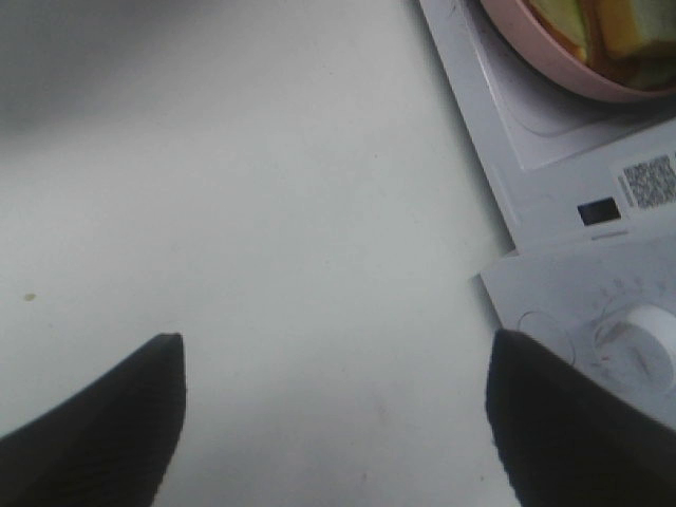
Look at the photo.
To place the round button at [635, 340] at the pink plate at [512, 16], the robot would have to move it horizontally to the left in the image.
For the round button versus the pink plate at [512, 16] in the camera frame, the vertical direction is down.
